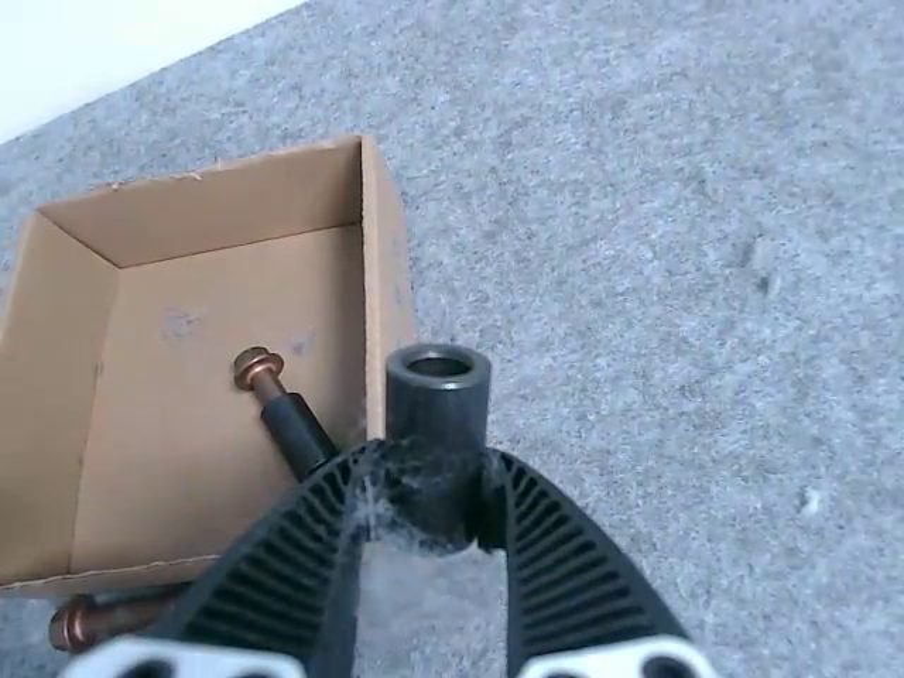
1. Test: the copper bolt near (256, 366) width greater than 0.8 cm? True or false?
true
